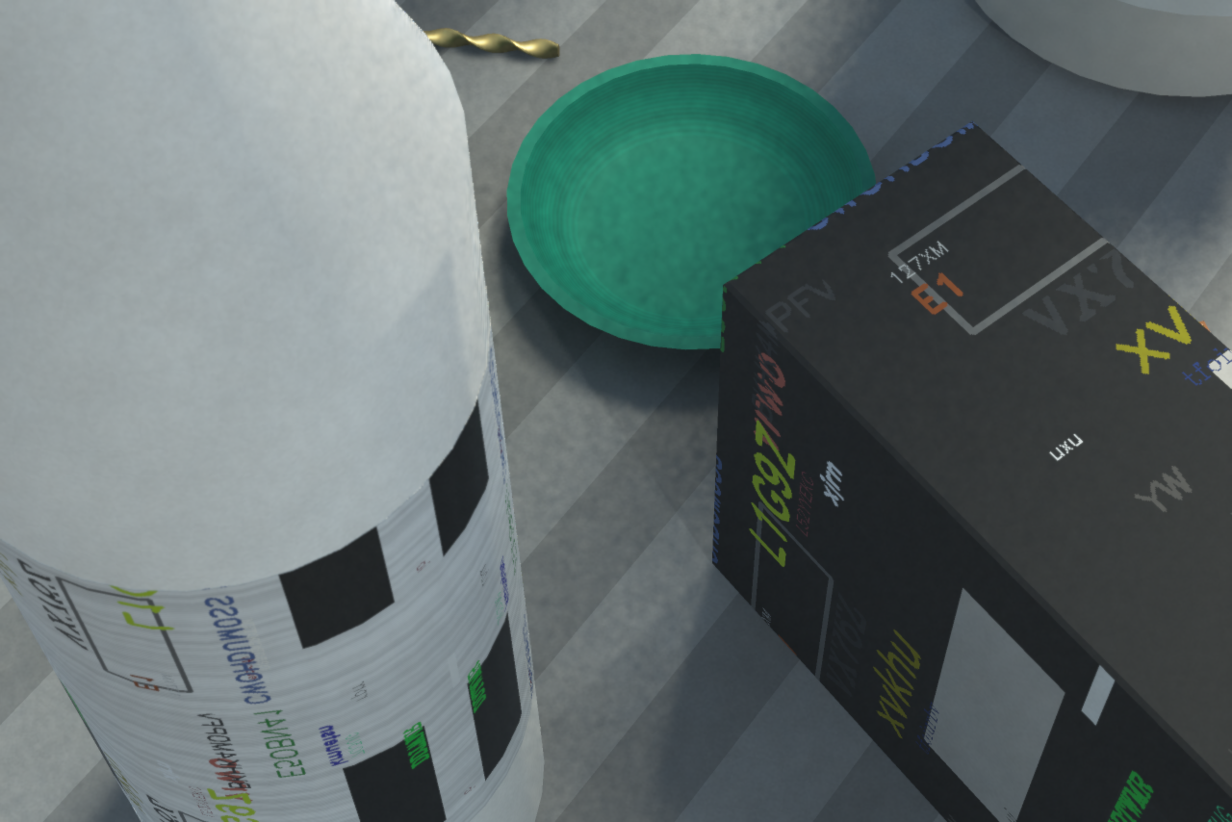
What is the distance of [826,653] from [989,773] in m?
0.05

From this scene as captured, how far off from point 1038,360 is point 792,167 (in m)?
0.15

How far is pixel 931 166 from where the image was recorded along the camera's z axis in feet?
1.19

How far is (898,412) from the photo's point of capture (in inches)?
13.24

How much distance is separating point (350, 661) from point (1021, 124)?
0.851ft

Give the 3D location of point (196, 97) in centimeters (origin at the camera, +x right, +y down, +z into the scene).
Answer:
(-4.2, -3.2, 21.5)

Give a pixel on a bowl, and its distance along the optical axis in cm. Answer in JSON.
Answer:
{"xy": [675, 190], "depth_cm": 48.0}

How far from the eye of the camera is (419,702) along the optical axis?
0.32 m

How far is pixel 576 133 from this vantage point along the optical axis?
0.48 metres

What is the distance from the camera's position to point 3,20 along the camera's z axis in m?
0.21

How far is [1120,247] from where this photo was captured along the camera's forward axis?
1.557 ft

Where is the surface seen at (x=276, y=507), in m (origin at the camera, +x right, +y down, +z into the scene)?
(-0.040, 0.011, 0.253)

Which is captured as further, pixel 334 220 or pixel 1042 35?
pixel 1042 35

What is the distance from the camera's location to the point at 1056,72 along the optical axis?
502 millimetres

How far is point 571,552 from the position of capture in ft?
1.43

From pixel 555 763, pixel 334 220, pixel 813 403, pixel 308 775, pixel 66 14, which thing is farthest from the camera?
pixel 555 763

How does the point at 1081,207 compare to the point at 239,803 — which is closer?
the point at 239,803

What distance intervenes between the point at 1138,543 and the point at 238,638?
0.447 feet
